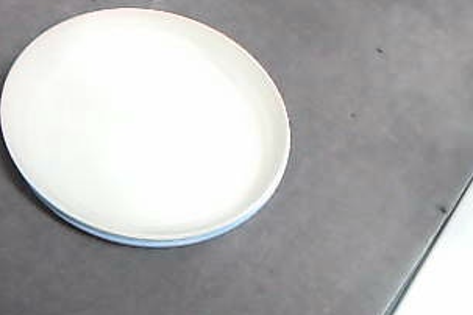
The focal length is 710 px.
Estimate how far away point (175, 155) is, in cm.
52.2
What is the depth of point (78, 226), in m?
0.479
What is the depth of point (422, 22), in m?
0.662
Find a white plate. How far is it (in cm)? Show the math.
Position in the image: (144, 123)
Opposite edges: (2, 127), (288, 127)
Apparent size = 288 - 2 = 286 px
Real size ≈ 20.4 cm
Distance from the camera = focal length * real size / apparent size = 710 * 20.4 / 286 = 50.6 cm
